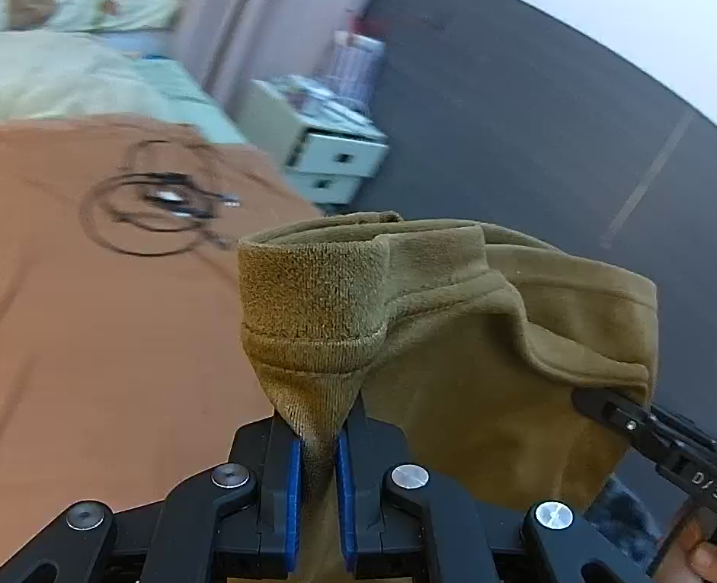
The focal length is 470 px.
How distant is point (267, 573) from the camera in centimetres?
6.6

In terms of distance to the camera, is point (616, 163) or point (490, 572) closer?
point (490, 572)

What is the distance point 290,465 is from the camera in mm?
84

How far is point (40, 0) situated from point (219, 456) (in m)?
1.362

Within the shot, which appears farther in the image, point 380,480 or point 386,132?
point 386,132

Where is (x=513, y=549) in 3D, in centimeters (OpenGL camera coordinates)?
(2.6, -4.2, -6.6)

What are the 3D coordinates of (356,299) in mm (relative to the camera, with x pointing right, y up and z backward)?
(0, -2, -95)

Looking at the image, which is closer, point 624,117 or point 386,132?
point 624,117

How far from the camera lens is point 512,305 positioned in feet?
0.457

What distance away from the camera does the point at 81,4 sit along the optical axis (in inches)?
40.94

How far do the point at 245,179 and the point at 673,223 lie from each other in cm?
117.8

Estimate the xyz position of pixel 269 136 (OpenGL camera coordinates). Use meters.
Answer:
(-0.295, 0.518, -1.503)

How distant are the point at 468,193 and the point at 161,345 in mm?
1257

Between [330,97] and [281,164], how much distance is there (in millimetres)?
285

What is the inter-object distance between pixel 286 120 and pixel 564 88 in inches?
35.69

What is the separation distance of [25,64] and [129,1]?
1.869 feet

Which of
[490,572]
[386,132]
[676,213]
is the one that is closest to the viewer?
[490,572]

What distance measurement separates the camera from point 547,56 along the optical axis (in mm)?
1280

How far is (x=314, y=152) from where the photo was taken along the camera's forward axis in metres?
1.496

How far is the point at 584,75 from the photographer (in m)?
1.223

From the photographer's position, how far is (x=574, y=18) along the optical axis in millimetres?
1188

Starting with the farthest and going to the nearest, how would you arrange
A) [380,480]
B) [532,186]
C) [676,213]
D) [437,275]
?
1. [532,186]
2. [676,213]
3. [437,275]
4. [380,480]

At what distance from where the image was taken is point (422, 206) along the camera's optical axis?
5.551 ft
